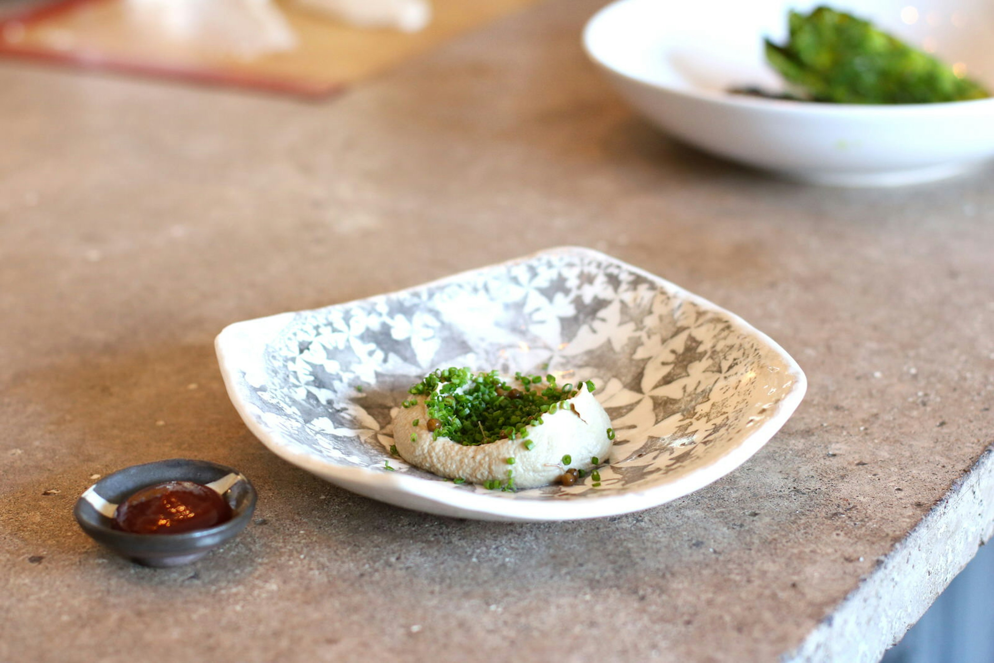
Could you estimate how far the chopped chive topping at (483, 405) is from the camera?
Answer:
0.575 meters
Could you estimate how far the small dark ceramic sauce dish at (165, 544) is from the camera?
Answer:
0.508 meters
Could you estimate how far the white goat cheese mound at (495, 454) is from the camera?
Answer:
0.547 meters
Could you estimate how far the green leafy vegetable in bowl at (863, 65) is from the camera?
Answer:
0.866 meters
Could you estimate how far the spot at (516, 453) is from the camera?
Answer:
0.545 meters
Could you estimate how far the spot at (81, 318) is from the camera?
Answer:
0.729 meters
